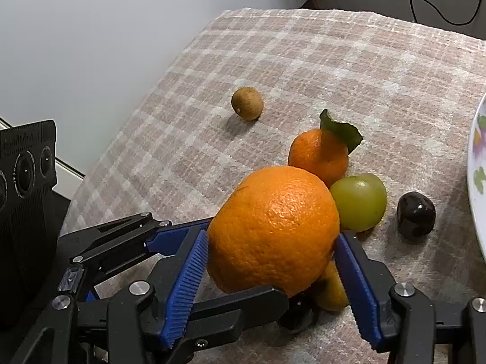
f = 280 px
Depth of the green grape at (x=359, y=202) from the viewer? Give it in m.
0.14 meters
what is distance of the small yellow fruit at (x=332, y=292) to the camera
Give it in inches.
5 inches
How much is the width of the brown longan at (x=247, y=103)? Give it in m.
0.03 meters
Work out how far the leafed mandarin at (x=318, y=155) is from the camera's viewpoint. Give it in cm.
16 centimeters
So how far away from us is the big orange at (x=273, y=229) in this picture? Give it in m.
0.11 meters
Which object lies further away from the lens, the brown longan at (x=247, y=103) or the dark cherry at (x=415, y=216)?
the brown longan
